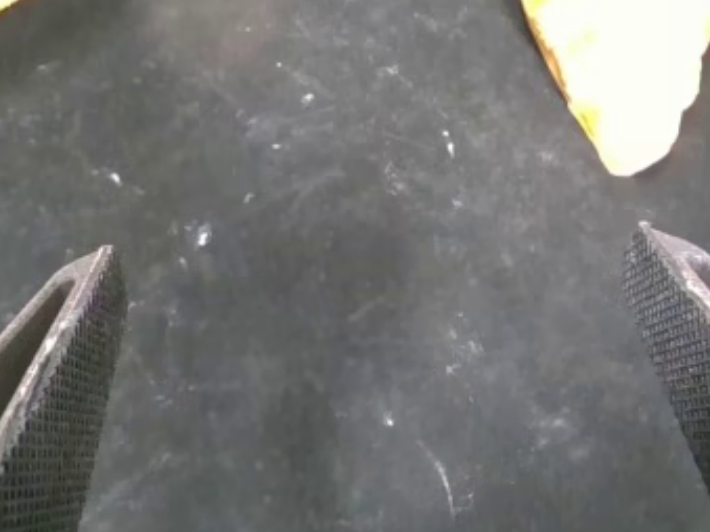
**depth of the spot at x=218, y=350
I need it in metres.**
0.218

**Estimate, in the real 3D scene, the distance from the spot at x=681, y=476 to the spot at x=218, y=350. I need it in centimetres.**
16.6

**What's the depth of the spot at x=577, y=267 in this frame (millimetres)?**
258

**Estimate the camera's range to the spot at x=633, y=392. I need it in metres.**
0.246

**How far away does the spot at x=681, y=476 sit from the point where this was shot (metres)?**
0.239

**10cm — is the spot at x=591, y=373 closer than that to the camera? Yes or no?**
No.

